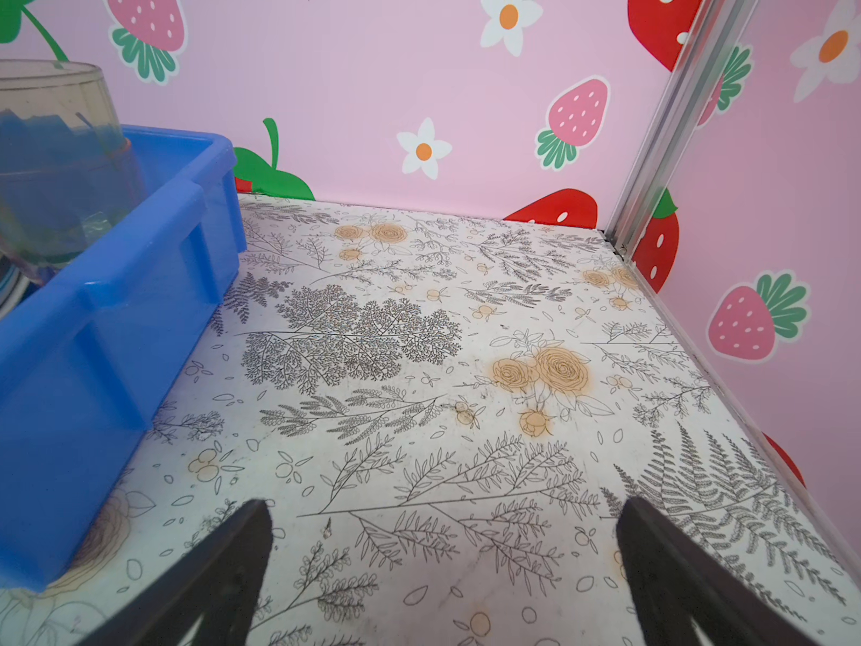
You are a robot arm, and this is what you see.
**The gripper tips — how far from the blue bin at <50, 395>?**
0.148 meters.

